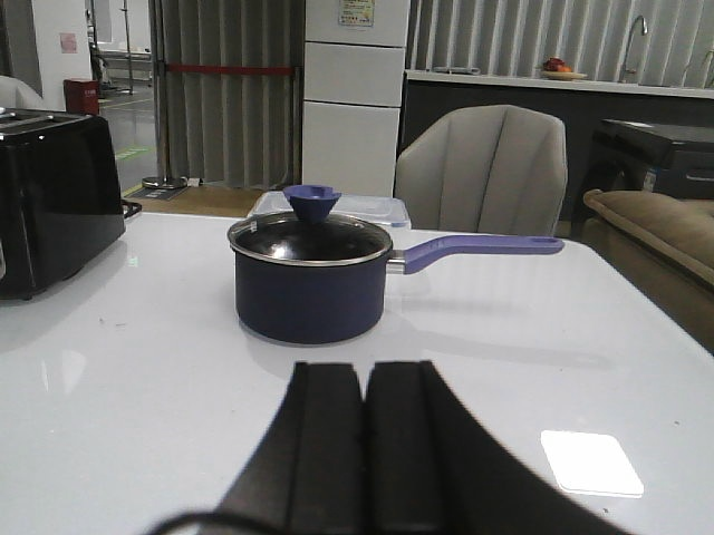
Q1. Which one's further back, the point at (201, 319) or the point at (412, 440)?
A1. point at (201, 319)

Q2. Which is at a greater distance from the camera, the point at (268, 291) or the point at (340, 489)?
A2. point at (268, 291)

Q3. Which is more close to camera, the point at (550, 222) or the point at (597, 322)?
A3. point at (597, 322)

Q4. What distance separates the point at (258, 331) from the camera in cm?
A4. 56.1

